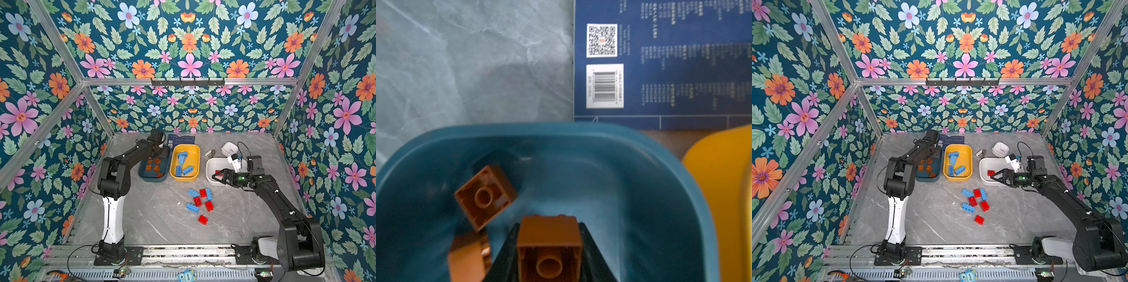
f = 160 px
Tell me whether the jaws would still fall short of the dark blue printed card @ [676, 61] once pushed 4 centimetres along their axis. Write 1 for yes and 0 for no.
1

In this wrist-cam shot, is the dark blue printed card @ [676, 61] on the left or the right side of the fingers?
Right

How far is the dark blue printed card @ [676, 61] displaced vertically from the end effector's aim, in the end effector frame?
8.5 centimetres up

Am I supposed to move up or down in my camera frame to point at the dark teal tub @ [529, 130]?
Up

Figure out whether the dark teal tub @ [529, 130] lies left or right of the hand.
Left

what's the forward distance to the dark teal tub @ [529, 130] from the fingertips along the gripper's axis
0.6 centimetres

